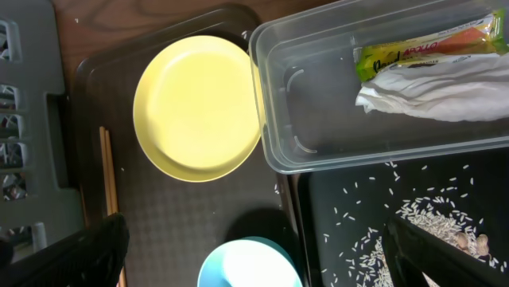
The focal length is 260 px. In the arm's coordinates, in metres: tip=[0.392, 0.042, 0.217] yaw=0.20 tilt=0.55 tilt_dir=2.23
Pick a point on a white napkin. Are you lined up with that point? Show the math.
White napkin: pixel (437, 94)
Where the gripper would land: (301, 182)
Error right in the image ≈ 0.136 m
Error up in the image ≈ 0.093 m
Image right, in the arm's axes = (cos(yaw), sin(yaw)) = (cos(0.20), sin(0.20)) = (0.980, 0.199)
Image up, in the arm's axes = (-sin(yaw), cos(yaw)) = (-0.199, 0.980)
Move = error right × image right + error up × image up = 0.136 × (0.980, 0.199) + 0.093 × (-0.199, 0.980) = (0.115, 0.118) m
New position = tip + move = (0.392, 0.042) + (0.115, 0.118) = (0.507, 0.160) m
Length of the move = √(0.115² + 0.118²) = 0.165 m
Lined up (within 0.02 m)? 0.165 ≥ 0.02, so no
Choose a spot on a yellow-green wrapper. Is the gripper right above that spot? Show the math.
Yellow-green wrapper: pixel (430, 46)
Where the gripper would land: (301, 182)
Error right in the image ≈ 0.131 m
Error up in the image ≈ 0.142 m
Image right, in the arm's axes = (cos(yaw), sin(yaw)) = (cos(0.20), sin(0.20)) = (0.980, 0.199)
Image up, in the arm's axes = (-sin(yaw), cos(yaw)) = (-0.199, 0.980)
Move = error right × image right + error up × image up = 0.131 × (0.980, 0.199) + 0.142 × (-0.199, 0.980) = (0.100, 0.165) m
New position = tip + move = (0.392, 0.042) + (0.100, 0.165) = (0.492, 0.207) m
Length of the move = √(0.100² + 0.165²) = 0.193 m
Lined up (within 0.02 m)? 0.193 ≥ 0.02, so no
